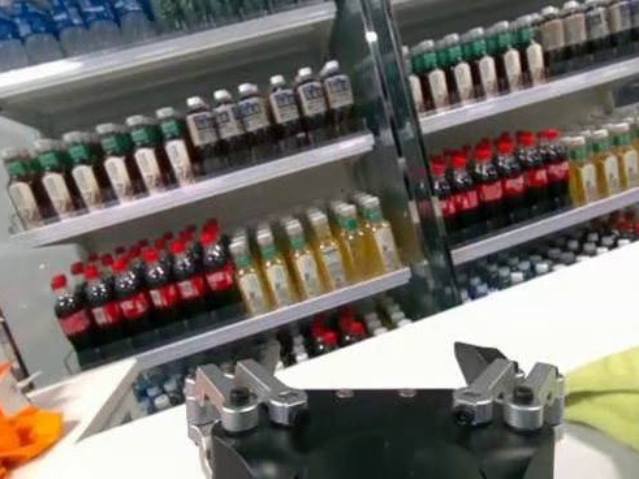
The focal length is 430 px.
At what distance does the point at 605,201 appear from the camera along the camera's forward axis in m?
1.167

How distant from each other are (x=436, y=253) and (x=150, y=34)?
0.874 m

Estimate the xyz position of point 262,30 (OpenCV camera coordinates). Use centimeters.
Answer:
(-14.0, -51.3, 106.8)

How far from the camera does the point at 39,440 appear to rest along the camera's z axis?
594 millimetres

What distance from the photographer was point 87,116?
4.234 feet

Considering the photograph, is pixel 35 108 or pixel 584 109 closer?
pixel 35 108

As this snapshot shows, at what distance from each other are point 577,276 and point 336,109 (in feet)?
2.355

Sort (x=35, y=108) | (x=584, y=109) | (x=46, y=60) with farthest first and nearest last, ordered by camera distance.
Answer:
(x=584, y=109) > (x=35, y=108) > (x=46, y=60)

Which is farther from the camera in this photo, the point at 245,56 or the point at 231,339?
the point at 245,56

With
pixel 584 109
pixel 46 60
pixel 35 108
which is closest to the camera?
pixel 46 60

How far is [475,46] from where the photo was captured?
113.2cm

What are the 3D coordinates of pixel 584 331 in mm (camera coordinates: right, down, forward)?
(297, 102, 460)

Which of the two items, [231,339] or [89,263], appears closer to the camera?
[231,339]

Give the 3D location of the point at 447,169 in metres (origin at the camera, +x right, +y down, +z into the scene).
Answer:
(0.351, -0.190, 1.164)

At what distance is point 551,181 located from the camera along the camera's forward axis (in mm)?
1173

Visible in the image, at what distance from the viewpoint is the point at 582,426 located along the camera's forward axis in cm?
33.1

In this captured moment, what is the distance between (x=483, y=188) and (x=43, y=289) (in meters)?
1.188

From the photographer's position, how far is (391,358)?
1.741 feet

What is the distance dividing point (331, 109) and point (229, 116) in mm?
255

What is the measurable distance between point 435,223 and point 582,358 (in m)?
0.629

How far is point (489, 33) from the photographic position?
1133 millimetres

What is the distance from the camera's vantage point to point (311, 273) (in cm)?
110.7

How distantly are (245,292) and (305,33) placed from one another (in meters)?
0.689
